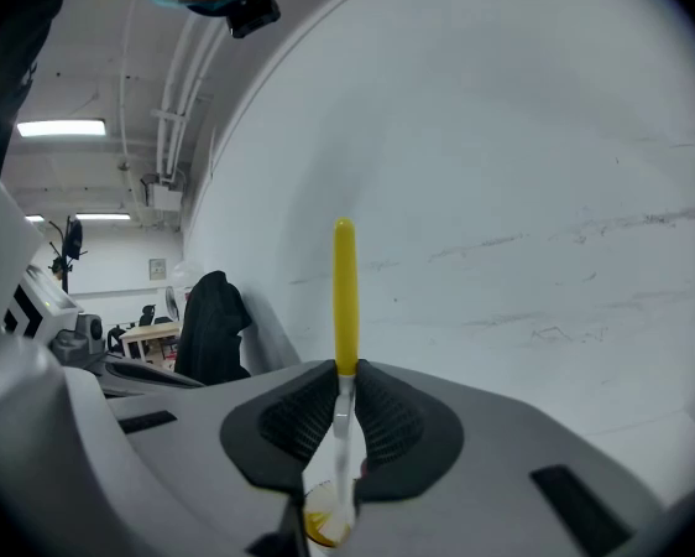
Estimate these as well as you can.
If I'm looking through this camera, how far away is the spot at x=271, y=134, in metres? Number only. 0.606
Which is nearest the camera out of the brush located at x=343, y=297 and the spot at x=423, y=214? brush located at x=343, y=297
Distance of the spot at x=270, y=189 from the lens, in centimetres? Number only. 61.1
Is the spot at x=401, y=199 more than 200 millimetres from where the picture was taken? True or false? true
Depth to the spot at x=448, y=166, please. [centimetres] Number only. 25.0
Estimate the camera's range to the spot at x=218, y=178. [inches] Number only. 45.8
